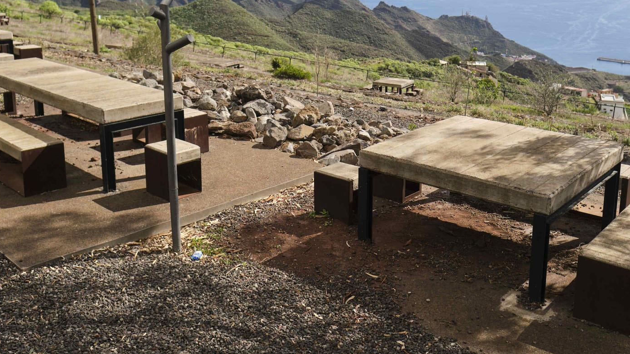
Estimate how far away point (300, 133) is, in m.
6.816
